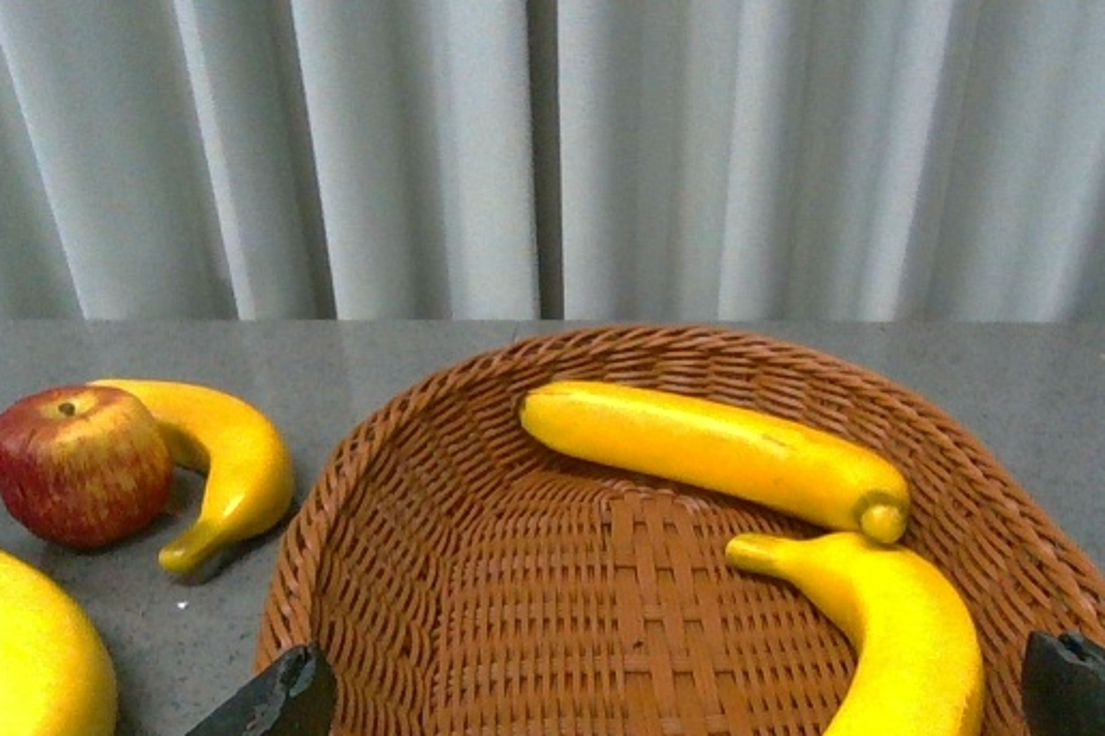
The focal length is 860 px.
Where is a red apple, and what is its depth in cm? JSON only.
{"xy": [78, 451], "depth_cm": 36.4}
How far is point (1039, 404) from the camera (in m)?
0.52
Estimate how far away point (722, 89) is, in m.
0.59
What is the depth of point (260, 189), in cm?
62.0
